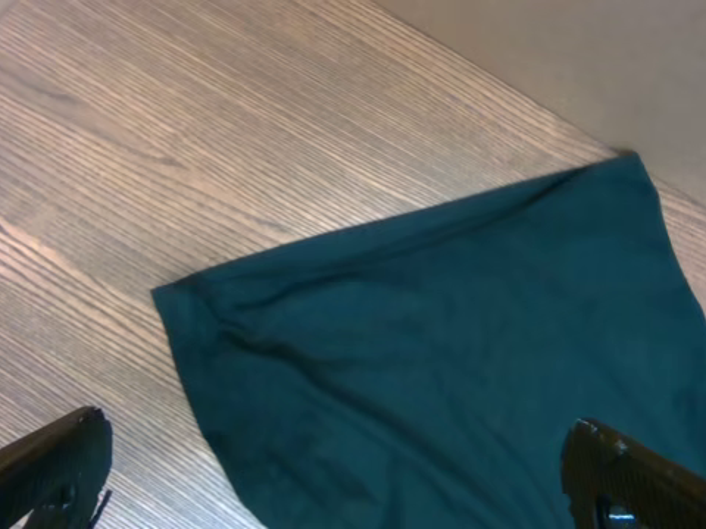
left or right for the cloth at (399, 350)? Right
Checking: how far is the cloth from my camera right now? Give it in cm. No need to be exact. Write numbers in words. Forty-one centimetres
